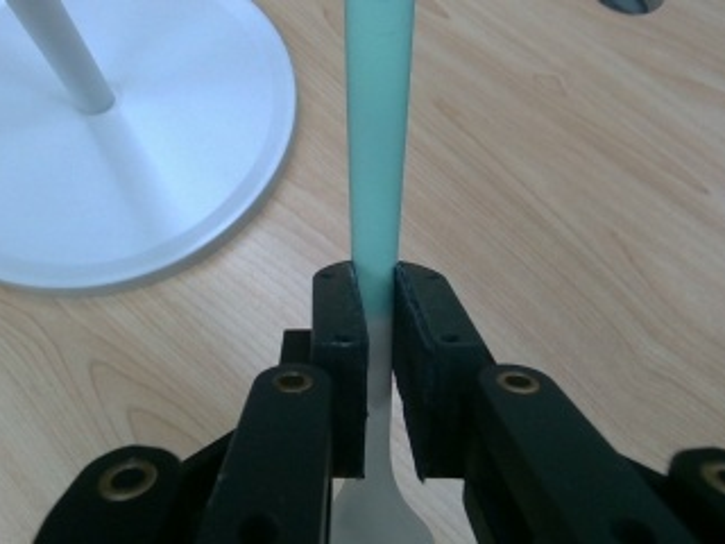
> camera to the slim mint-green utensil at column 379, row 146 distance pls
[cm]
Roughly 8.4 centimeters from the viewpoint.
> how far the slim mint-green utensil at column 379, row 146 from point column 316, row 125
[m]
Straight line: 0.194 meters.
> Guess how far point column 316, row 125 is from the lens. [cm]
It's roughly 26.7 centimeters from the lens.
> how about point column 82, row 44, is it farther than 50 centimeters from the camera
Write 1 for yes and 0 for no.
0
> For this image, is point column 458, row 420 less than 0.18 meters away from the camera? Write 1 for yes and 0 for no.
1
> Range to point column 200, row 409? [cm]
Roughly 21.2 centimeters from the viewpoint.
